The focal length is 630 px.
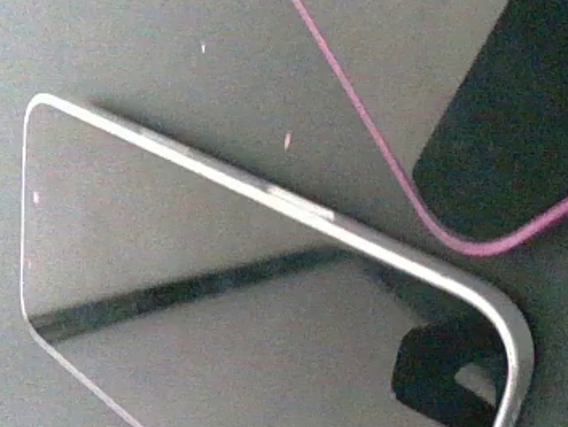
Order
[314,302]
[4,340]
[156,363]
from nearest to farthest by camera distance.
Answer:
1. [314,302]
2. [156,363]
3. [4,340]

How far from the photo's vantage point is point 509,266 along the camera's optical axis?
0.309 feet

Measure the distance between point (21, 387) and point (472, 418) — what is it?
7.13 inches

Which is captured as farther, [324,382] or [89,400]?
[89,400]

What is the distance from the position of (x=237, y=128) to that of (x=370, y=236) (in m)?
0.042

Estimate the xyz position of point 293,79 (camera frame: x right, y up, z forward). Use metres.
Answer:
(0.002, 0.025, 0.124)

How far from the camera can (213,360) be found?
14.6 centimetres

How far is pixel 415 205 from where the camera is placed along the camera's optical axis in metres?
0.100

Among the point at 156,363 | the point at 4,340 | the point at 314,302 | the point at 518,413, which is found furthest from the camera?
the point at 4,340

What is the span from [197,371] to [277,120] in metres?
0.063

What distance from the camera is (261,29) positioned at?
12.9 cm

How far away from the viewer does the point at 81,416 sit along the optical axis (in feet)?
0.656

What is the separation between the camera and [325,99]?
11.8 cm

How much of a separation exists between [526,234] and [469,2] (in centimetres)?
3.5

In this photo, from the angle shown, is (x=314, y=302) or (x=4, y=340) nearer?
(x=314, y=302)

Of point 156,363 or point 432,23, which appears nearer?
point 432,23

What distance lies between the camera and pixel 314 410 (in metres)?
0.126

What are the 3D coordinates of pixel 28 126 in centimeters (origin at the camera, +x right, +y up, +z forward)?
(-7.0, 2.4, 18.8)

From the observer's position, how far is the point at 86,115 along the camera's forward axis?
6.41 inches

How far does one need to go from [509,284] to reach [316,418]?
53mm

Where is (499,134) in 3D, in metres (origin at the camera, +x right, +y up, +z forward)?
(0.031, 0.011, 0.089)

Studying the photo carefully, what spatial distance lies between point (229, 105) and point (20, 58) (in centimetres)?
9.7

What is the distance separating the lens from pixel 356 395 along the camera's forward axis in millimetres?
118
